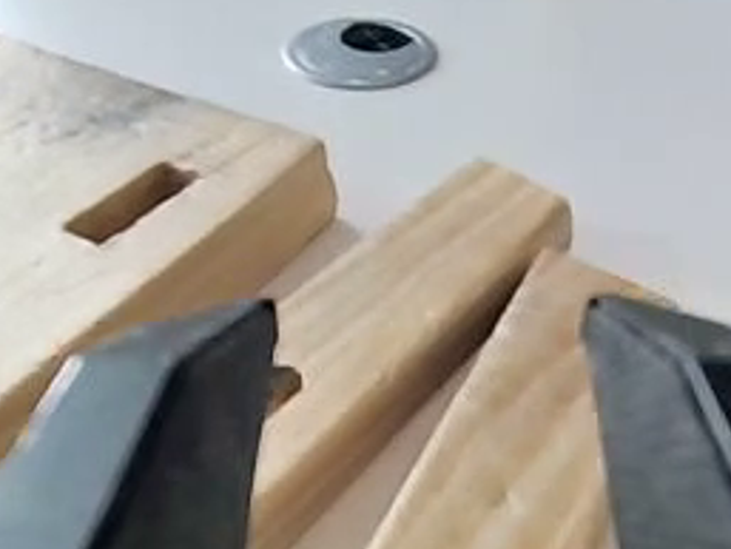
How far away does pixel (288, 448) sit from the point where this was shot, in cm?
16.6 centimetres
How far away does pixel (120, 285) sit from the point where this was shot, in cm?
19.3 centimetres
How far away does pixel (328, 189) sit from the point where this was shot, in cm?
24.8 centimetres
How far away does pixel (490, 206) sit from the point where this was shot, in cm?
22.3 centimetres
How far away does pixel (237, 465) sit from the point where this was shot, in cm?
8.9 centimetres
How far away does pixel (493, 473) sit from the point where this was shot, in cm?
15.8 centimetres
